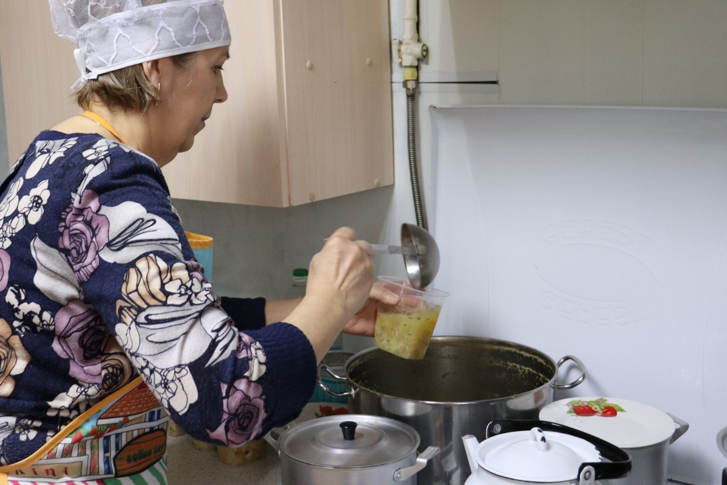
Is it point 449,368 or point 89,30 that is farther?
point 449,368

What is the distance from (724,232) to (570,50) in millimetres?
377

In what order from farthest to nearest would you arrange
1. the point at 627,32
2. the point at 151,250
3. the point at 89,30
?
the point at 627,32 > the point at 89,30 > the point at 151,250

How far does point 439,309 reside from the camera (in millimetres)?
1312

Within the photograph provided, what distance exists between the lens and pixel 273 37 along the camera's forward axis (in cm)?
139

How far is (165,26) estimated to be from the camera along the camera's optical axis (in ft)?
3.72

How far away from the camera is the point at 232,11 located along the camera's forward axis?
1421 millimetres

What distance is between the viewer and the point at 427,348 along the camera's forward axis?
4.85ft

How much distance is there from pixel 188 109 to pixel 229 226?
2.61ft

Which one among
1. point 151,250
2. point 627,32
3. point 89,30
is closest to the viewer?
point 151,250

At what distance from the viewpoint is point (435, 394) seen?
1554mm

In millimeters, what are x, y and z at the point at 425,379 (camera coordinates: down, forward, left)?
(236, 1540, -105)

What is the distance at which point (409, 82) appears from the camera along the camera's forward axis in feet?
5.34

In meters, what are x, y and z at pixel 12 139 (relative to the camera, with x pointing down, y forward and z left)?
(-0.22, 1.82, 0.74)

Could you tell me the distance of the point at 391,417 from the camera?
51.2 inches

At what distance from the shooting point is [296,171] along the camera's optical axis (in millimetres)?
1468

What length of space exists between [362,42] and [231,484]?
797 mm

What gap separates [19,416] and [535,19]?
100 centimetres

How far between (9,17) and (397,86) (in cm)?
81

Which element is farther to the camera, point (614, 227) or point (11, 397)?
point (614, 227)

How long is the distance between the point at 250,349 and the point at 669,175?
2.47 feet

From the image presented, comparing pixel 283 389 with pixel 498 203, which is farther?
pixel 498 203

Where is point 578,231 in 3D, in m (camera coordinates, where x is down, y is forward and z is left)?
(-0.02, 1.47, -0.35)
